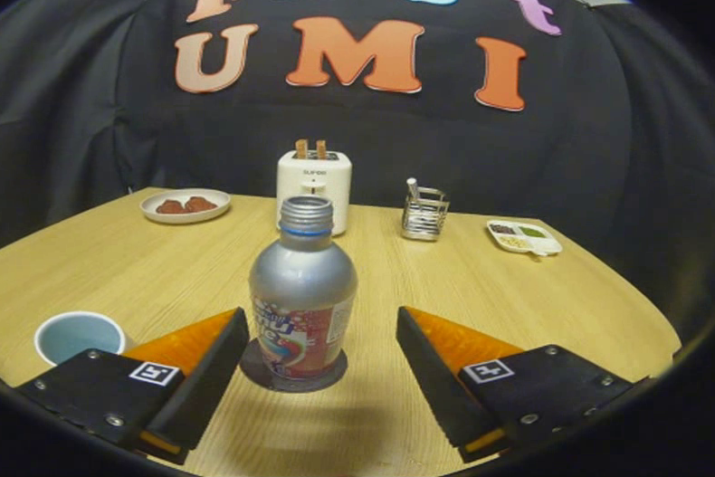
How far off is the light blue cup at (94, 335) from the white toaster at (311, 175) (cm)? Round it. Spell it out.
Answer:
forty-six centimetres
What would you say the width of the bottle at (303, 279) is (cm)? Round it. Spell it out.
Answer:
six centimetres
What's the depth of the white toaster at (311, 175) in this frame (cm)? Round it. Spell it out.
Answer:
fifty-four centimetres
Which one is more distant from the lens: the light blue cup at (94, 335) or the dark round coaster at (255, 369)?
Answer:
the dark round coaster
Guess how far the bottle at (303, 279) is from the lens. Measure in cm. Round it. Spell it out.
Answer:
sixteen centimetres
